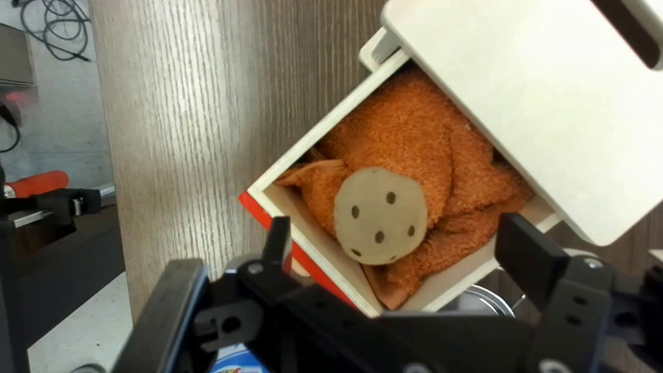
Q: Determine whether the point at <462, 302> is located at a distance greater than 0.2 meters from the camera.
1. Yes
2. No
A: 1
Q: Now determine: the round tan cookie at pixel <380, 215> or the point at <33, 22>, which is farther from the camera?
1. the round tan cookie at pixel <380, 215>
2. the point at <33, 22>
A: 2
Q: Find the depth of the point at <443, 249>.
1. 0.453 meters
2. 0.050 meters
3. 0.104 meters
4. 0.217 meters
A: 4
Q: From this vantage point, how far off is the point at <45, 205>?
1. 0.084 meters
2. 0.161 meters
3. 0.044 meters
4. 0.310 meters
A: 4
Q: Hey, which is nearer the camera, the point at <122, 159> or the point at <558, 338>?
1. the point at <122, 159>
2. the point at <558, 338>
A: 2
Q: Checking: how far is the point at <95, 18> from my camera right now?
1. 0.505 meters
2. 0.257 meters
A: 2
Q: Measure how far the point at <462, 302> and the round tan cookie at pixel <380, 215> are from each other.
1. 0.117 meters
2. 0.050 meters
3. 0.076 meters
4. 0.032 meters
A: 1
Q: How far is the point at <45, 205> from the point at <33, 22>?
1. 0.919 meters
2. 0.440 meters
A: 1
